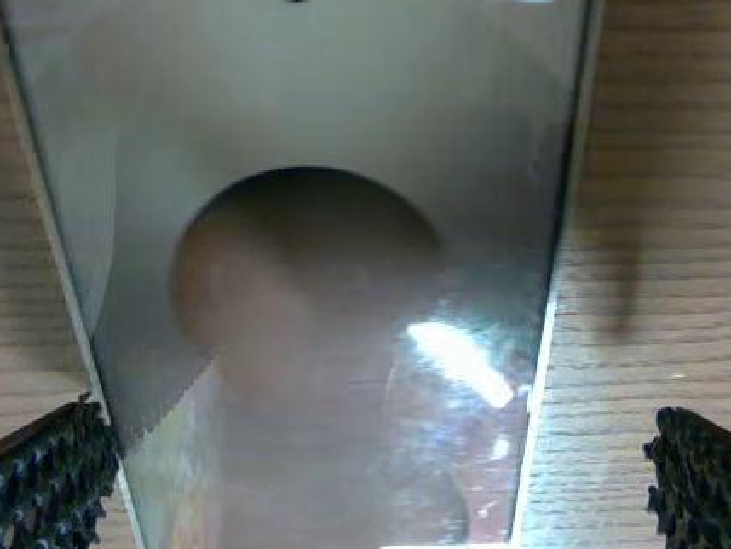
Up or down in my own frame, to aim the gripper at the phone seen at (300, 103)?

up

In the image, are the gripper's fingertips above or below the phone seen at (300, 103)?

below

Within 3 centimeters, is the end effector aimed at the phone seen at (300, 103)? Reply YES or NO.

NO

